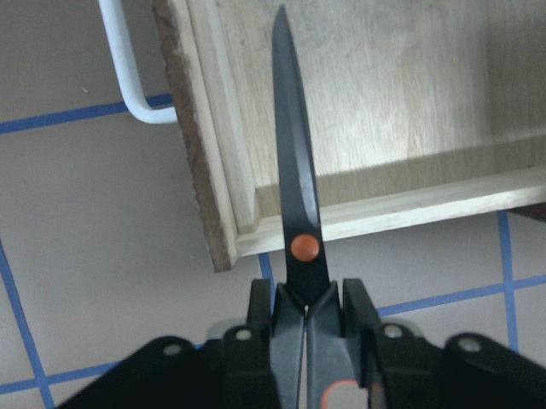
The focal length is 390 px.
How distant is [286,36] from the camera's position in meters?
0.147

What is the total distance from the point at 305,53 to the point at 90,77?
0.191m

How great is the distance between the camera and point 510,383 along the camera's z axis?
89 mm

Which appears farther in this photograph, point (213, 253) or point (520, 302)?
point (520, 302)

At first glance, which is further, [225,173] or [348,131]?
[348,131]

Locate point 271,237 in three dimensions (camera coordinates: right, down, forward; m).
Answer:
(-0.003, 0.023, 0.271)

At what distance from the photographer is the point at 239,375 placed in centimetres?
9.1

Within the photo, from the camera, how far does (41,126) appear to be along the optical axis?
34.8cm

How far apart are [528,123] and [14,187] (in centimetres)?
45.8

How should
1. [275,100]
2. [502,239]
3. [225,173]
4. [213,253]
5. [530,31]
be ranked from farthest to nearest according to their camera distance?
[502,239] → [530,31] → [225,173] → [213,253] → [275,100]

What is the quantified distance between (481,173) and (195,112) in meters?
0.279

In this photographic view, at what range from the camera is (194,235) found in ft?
1.196

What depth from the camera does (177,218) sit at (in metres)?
0.362

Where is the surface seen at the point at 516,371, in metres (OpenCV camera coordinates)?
(0.056, 0.039, 0.092)

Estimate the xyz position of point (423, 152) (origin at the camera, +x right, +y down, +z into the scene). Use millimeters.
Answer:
(132, -46, 354)

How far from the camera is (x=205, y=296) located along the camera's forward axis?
0.369m

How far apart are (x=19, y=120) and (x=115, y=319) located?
19.8 cm

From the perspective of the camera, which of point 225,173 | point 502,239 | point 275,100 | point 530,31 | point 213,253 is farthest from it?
point 502,239

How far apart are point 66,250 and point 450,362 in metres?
0.349

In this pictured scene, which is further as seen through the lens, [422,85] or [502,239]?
[502,239]

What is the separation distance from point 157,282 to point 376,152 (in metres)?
0.234

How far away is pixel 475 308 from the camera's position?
0.390 meters

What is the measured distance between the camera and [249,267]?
370 mm
